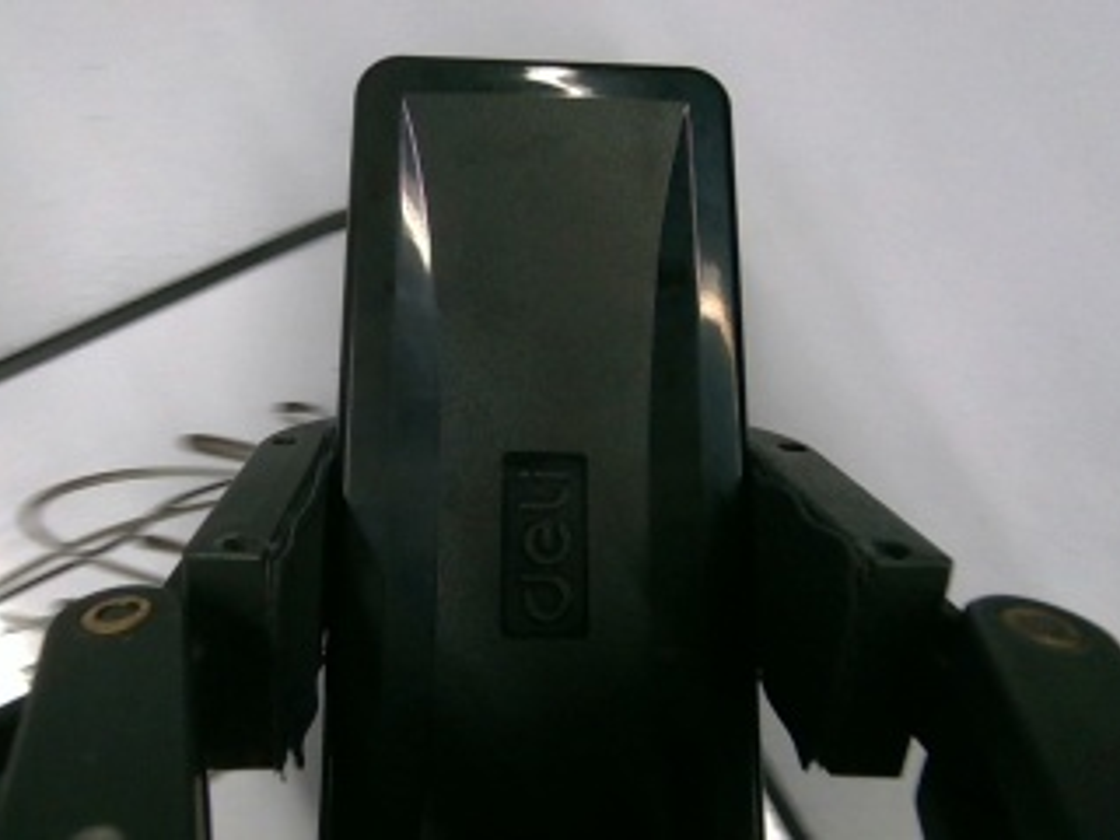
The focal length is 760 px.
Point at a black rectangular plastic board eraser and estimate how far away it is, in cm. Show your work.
Pixel: (540, 656)
Edge pixels: (344, 449), (740, 449)
Size in pixels = 740 − 344 = 396 px
True size ≈ 4.2 cm
Distance = focal length × true size / size in pixels = 760 × 4.2 / 396 = 8.1 cm
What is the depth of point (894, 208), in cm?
14.6
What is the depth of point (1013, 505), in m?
0.139
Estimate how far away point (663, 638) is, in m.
0.077
